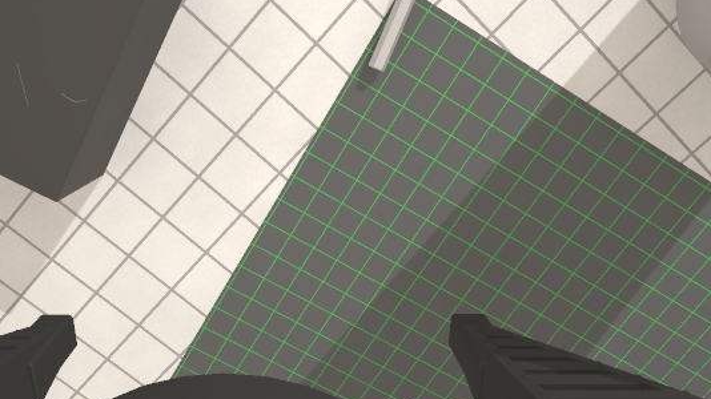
**How much should the hand move up or down, in its own frame, to line up with the block in inches? Answer in JSON. Count down as positive.**
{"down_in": -2.9}

**Say the depth of the block. (Unit: inches) Answer in JSON.**
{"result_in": 4.2}

**How far ahead of the fingertips is the point at (526, 192), measured along the gripper's pointing direction in inches? Answer in JSON.**
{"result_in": 1.0}

**Along the approach vector, what's the offset from the TCP to the point at (513, 212) in inches? Answer in JSON.**
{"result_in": 1.0}

**left or right of the jaws: the block
Answer in JSON.**
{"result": "left"}

